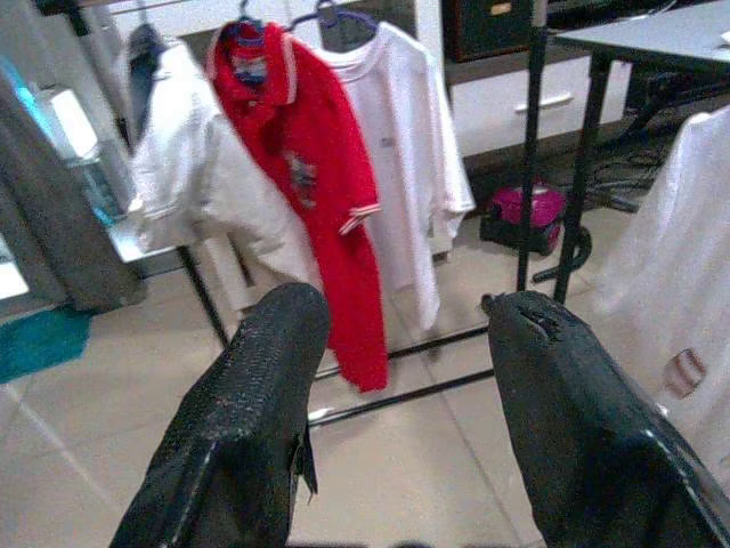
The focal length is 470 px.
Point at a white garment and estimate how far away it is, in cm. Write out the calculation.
Location: (201, 185)
Edges: (138, 231), (252, 157)
Apparent size = sqrt((252 - 138)^2 + (231 - 157)^2) = 136 px
Real size ≈ 19.5 cm
Distance from the camera = focal length * real size / apparent size = 470 * 19.5 / 136 = 67.4 cm
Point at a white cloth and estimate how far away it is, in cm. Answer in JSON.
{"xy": [391, 79], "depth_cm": 65.2}
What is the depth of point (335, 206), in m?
0.72
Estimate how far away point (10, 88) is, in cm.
111.7
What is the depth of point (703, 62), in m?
0.61
